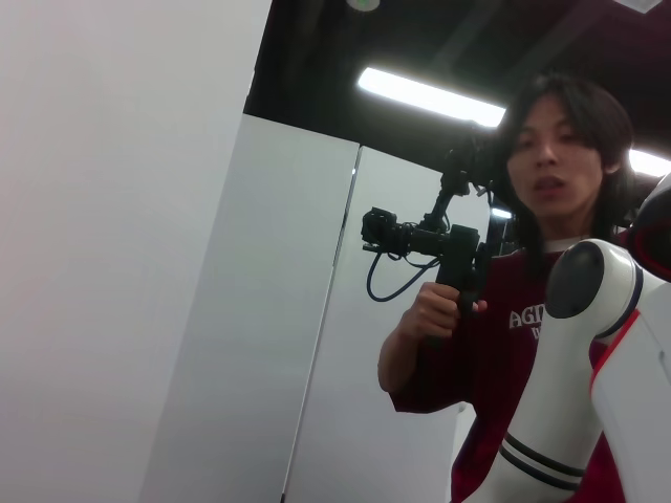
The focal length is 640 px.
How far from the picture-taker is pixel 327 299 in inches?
56.68

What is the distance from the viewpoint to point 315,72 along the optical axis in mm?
3701

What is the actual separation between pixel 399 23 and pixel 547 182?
2.49 meters

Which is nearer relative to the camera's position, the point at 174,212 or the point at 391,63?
the point at 174,212

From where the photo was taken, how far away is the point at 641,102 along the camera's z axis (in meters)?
3.30

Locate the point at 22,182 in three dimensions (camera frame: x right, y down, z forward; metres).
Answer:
(-0.356, -0.084, 0.750)

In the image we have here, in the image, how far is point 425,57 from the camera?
3.41 m

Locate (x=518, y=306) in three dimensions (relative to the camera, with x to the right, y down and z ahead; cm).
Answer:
(29.7, 8.1, 100.4)

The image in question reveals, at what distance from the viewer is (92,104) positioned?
791mm

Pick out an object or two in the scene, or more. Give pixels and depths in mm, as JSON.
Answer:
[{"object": "person", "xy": [524, 315], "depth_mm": 990}]

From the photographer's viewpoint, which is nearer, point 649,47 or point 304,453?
point 304,453

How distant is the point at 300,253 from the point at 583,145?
27.21 inches

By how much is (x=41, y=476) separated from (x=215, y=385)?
2.048ft

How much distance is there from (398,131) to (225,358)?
2735 mm

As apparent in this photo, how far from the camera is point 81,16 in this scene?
0.81 m

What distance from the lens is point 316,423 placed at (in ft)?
4.47

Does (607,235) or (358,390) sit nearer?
(607,235)

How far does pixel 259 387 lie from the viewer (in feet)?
4.42
